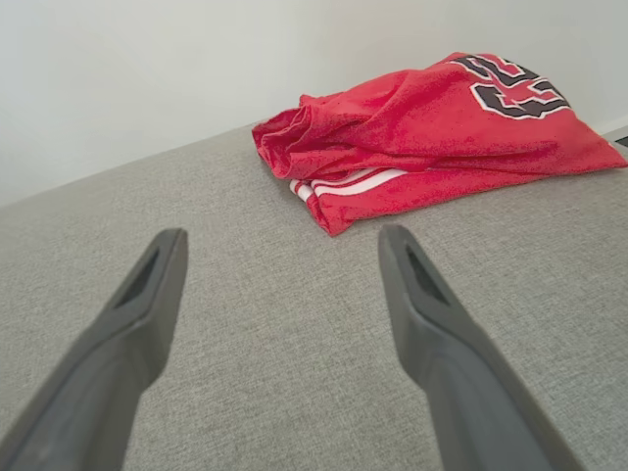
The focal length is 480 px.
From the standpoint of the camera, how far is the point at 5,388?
229 mm

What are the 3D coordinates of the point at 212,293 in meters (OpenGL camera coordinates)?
(-0.056, -0.031, -0.259)

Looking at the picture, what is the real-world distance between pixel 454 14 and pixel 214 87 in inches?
13.41

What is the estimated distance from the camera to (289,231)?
29.2 cm

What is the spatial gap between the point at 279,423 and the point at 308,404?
14 millimetres

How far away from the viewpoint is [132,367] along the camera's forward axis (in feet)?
0.252

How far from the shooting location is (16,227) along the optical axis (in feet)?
1.215

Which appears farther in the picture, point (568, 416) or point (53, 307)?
point (53, 307)

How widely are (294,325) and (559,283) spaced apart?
12.6 cm

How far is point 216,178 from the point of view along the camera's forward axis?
1.216 feet

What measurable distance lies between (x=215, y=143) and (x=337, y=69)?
0.874ft

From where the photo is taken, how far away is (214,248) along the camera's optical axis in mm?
291

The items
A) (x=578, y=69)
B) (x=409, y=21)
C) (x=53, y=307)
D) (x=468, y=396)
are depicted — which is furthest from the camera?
(x=578, y=69)

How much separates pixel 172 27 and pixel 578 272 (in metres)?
0.516

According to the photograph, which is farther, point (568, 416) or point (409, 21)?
point (409, 21)

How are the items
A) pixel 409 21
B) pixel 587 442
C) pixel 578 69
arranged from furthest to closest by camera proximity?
pixel 578 69 → pixel 409 21 → pixel 587 442

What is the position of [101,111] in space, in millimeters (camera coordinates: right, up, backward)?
(-264, 155, -581)

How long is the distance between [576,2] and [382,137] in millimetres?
603

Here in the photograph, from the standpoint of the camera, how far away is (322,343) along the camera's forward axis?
22.2cm

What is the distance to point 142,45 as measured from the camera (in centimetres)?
55.9

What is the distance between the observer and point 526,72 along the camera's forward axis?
0.355 metres

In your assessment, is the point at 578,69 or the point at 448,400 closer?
the point at 448,400

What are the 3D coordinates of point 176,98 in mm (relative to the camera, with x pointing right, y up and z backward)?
(-175, 175, -600)
